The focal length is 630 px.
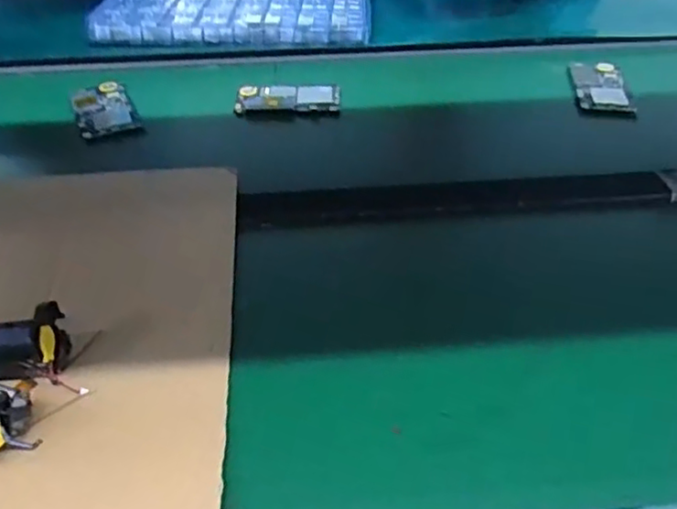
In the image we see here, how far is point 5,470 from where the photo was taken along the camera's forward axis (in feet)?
1.313

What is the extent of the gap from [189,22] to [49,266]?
1.490 feet

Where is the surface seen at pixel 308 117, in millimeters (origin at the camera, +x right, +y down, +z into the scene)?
(-35, -163, 750)

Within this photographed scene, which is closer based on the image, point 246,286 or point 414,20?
point 246,286

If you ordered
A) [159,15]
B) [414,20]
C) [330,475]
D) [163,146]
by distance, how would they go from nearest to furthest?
[330,475] → [163,146] → [159,15] → [414,20]

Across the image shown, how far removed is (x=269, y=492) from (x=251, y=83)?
539mm

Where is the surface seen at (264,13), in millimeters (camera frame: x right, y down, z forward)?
(-101, -329, 861)

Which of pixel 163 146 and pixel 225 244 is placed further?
pixel 163 146

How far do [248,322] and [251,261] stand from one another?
7.7cm

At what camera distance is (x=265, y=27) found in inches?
33.27

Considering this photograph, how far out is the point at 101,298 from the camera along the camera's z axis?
19.97 inches

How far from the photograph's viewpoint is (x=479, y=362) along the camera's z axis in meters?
0.467

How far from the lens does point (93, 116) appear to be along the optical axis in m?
0.713

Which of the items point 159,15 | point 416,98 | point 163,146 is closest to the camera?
point 163,146

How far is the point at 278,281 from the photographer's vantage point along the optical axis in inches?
22.30

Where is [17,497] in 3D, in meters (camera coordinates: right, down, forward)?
(-0.196, 0.149, 0.385)

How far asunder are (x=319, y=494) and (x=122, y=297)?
22.6cm

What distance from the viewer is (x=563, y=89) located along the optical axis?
2.530ft

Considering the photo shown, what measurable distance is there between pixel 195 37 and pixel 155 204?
355mm

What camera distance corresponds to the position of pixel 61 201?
585mm

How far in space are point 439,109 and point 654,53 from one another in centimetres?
32.9

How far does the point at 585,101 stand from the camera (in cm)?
74.8
